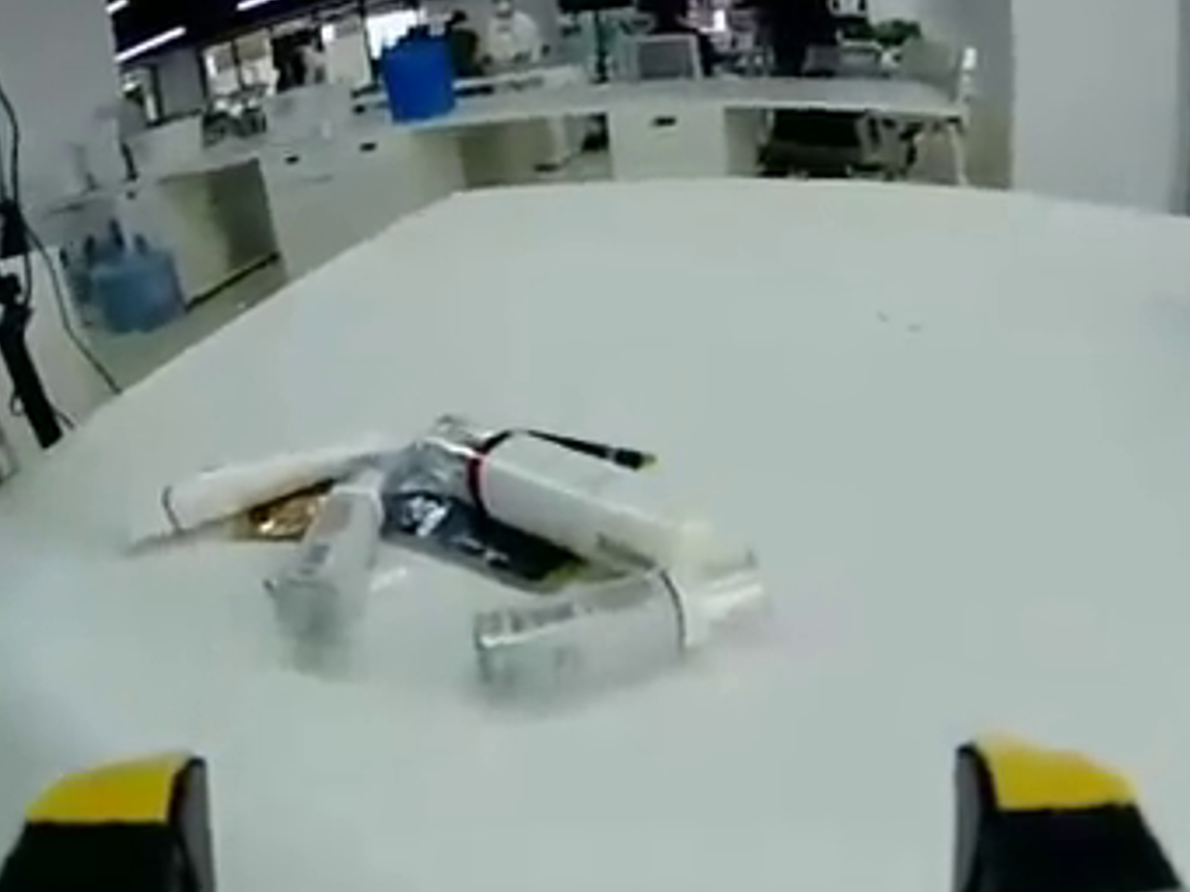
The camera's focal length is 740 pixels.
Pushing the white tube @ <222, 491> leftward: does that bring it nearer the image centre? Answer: no
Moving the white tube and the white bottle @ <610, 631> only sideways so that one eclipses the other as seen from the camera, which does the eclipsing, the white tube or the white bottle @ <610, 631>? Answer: the white bottle
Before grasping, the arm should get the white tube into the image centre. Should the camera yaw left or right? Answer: left
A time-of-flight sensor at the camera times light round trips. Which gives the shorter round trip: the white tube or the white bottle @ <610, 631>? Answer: the white bottle
